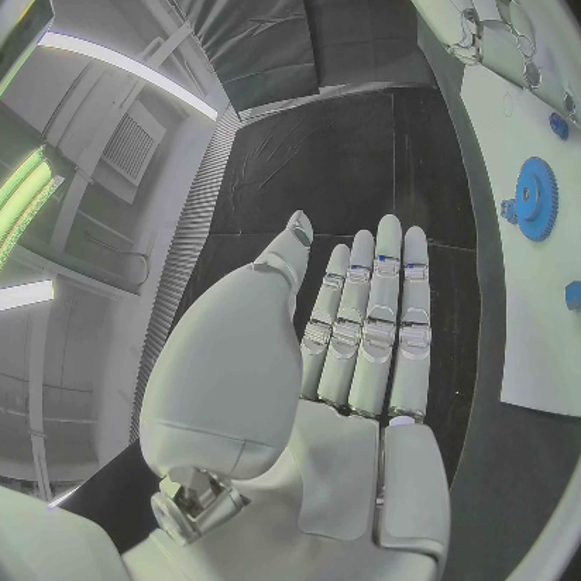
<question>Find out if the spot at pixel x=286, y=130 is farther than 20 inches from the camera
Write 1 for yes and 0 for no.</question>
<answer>1</answer>
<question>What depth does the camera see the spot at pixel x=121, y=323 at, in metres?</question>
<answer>Approximately 1.302 metres.</answer>
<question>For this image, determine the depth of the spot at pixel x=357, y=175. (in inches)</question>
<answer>Close to 29.7 inches.</answer>
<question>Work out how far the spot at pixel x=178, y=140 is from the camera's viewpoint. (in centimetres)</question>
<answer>Estimated at 173.1 centimetres.</answer>
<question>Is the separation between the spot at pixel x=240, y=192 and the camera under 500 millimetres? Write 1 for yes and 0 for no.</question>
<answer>0</answer>
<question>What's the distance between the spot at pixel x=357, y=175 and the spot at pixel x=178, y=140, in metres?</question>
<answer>Close to 2.138 metres.</answer>
